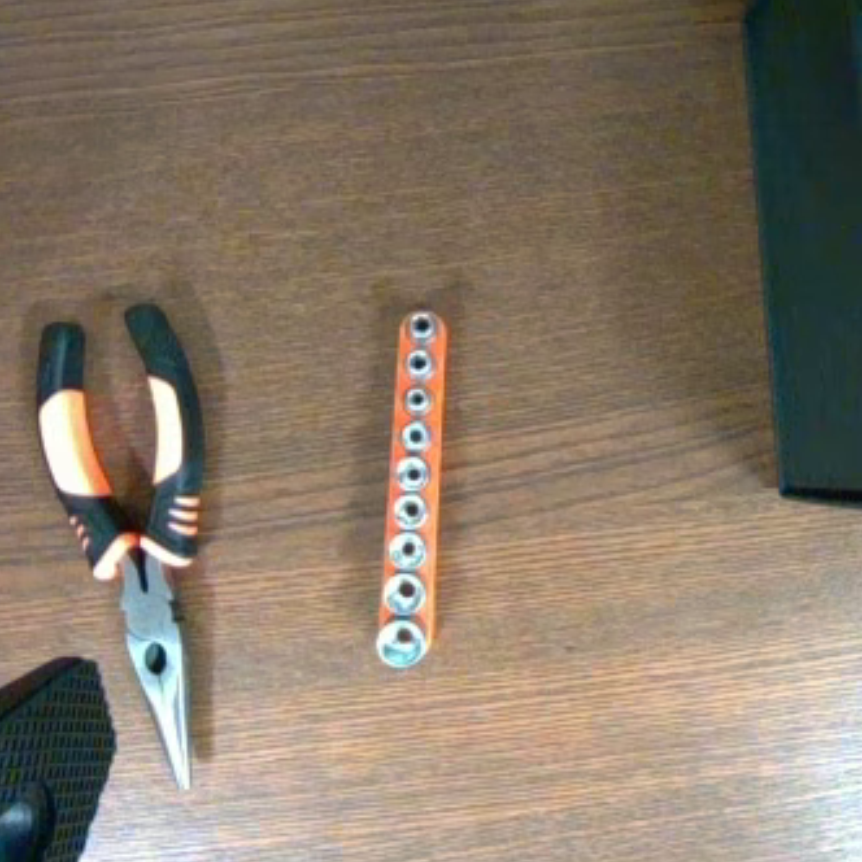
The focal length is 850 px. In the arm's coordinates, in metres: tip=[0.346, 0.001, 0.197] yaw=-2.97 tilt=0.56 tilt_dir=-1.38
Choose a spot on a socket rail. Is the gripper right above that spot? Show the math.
Socket rail: at (414, 494)
Spot straight below the gripper: (512, 553)
Offset right in the picture ≈ -0.034 m
Offset up in the picture ≈ 0.020 m
Picture right, in the arm's axes = (cos(yaw), sin(yaw)) = (cos(-2.97), sin(-2.97)) = (-0.985, -0.171)
Picture up, in the arm's axes = (-sin(yaw), cos(yaw)) = (0.171, -0.985)
Move = offset right · picture right + offset up · picture up = -0.034 · (-0.985, -0.171) + 0.020 · (0.171, -0.985) = (0.037, -0.014) m
Target = tip + move = (0.346, 0.001) + (0.037, -0.014) = (0.383, -0.013) m
Length of the move = √(0.037² + (-0.014)²) = 0.040 m
Lined up (within 0.02 m)? 0.040 ≥ 0.02, so no
